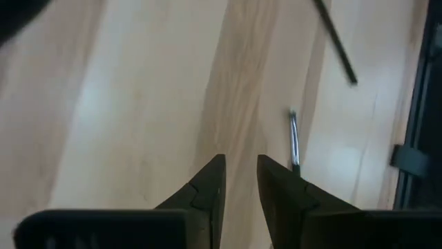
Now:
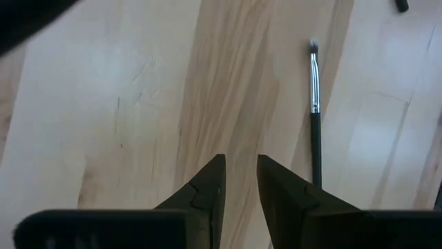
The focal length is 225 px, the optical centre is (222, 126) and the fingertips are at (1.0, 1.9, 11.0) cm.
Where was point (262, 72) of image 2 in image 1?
[254, 133]
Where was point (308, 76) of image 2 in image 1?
[289, 135]
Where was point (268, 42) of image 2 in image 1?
[258, 110]
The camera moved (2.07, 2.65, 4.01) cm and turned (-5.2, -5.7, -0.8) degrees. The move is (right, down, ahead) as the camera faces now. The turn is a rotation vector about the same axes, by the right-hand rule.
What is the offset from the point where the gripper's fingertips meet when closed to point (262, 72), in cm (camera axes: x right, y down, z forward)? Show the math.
Match in image 1: (254, 133)
Lens distortion: small
Without the rotation = (254, 133) rotated by (5.2, 5.7, 0.8) degrees = (277, 113)
Parallax in y = 113 - 72 = 41 px
Pixels from centre = 113 - 126 = -13 px
Depth = (focal length * move down - pixels from centre * move ahead) / parallax = (225 * 2.65 - (-13) * 4.01) / 41 = (596.25 - (-52.13)) / 41 = 648.38 / 41 = 15.8 cm
Right of the camera = (x - centre x) * depth / focal length = (262 - 222) * 15.8 / 225 = 2.8 cm
Down from the camera = (y - centre y) * depth / focal length = (72 - 126) * 15.8 / 225 = -3.8 cm
Offset = (right, down, depth) - fingertips = (2.8, -3.8, 15.8) - (1.0, 1.9, 11.0) = (1.8, -5.7, 4.8) cm
Would closing now pinch that exact spot? no
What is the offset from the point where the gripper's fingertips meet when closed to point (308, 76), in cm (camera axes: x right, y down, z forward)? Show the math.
Match in image 1: (289, 135)
Lens distortion: small
Without the rotation = (289, 135) rotated by (5.2, 5.7, 0.8) degrees = (314, 116)
Parallax in y = 116 - 76 = 40 px
Pixels from centre = 116 - 126 = -10 px
Depth = (focal length * move down - pixels from centre * move ahead) / parallax = (225 * 2.65 - (-10) * 4.01) / 40 = (596.25 - (-40.1)) / 40 = 636.35 / 40 = 15.9 cm
Right of the camera = (x - centre x) * depth / focal length = (308 - 222) * 15.9 / 225 = 6.1 cm
Down from the camera = (y - centre y) * depth / focal length = (76 - 126) * 15.9 / 225 = -3.5 cm
Offset = (right, down, depth) - fingertips = (6.1, -3.5, 15.9) - (1.0, 1.9, 11.0) = (5.1, -5.4, 4.9) cm
Would closing now pinch that exact spot? no
